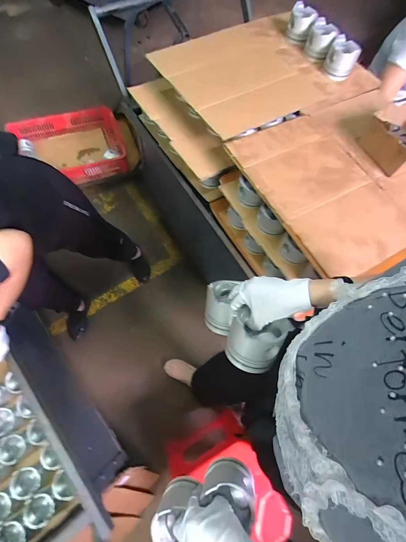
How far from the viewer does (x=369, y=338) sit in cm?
25.4

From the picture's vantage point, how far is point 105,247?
3.530 ft

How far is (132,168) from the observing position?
1614 millimetres

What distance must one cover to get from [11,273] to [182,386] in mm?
1017

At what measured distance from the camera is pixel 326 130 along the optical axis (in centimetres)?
80.6

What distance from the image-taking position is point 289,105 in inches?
36.81

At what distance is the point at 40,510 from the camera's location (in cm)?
85.6

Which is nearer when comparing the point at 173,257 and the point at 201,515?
the point at 201,515

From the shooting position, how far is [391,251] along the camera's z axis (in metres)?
0.659

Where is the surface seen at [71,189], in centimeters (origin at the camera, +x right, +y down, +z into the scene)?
(-40.4, -24.7, 80.8)

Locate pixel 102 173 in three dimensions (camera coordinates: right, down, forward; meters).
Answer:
(-0.592, -0.571, 1.563)

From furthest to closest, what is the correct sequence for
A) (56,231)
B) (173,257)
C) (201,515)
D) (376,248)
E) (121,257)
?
(173,257)
(121,257)
(56,231)
(376,248)
(201,515)

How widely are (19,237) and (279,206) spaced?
1.979ft

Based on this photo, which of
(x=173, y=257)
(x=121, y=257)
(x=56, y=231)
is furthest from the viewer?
(x=173, y=257)

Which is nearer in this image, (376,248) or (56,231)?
(376,248)

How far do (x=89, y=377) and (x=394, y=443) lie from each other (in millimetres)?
1280

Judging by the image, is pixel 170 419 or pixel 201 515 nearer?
pixel 201 515

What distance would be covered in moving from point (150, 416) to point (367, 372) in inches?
49.12

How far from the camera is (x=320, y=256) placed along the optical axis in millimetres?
647

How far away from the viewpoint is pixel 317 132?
2.641 ft

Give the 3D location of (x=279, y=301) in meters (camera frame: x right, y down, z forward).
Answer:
(0.123, 0.050, 0.426)

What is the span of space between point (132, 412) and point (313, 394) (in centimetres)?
118.9
